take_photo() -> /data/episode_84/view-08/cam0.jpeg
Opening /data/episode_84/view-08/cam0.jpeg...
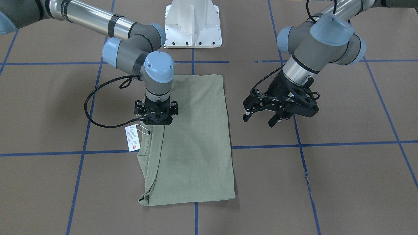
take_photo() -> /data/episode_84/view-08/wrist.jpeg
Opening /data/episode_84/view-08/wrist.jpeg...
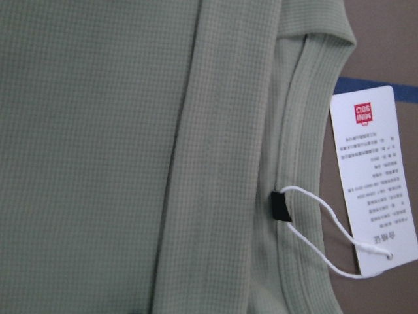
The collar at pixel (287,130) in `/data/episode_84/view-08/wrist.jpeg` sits 15 centimetres from the camera.
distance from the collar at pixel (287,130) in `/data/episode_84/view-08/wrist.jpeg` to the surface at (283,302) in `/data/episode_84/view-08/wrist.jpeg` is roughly 9 centimetres
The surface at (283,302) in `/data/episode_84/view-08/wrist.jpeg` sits 15 centimetres from the camera.
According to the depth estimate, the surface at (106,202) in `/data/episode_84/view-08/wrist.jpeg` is 14 centimetres from the camera.
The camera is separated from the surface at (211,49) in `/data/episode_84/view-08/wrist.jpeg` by 14 centimetres.
